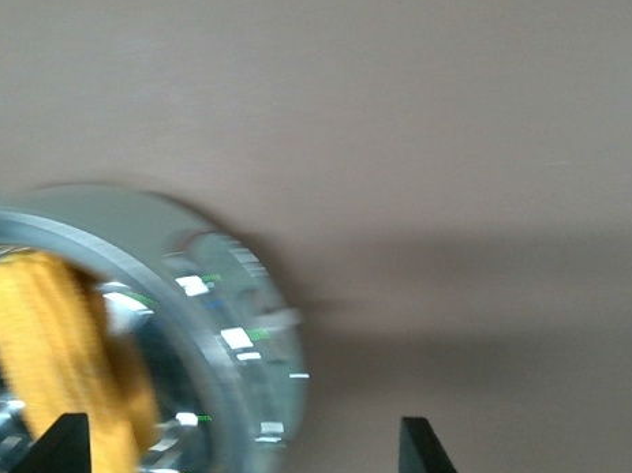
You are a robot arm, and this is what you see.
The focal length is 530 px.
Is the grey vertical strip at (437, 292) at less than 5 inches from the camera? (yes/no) I can't tell, because I don't see any grey vertical strip.
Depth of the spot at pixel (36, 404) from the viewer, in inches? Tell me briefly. Depth: 10.7 inches.
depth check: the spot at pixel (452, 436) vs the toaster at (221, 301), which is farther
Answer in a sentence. This image doesn't seem to have a toaster in it.
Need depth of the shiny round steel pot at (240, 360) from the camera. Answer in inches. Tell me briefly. 9.2 inches.
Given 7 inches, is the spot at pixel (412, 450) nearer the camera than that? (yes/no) yes
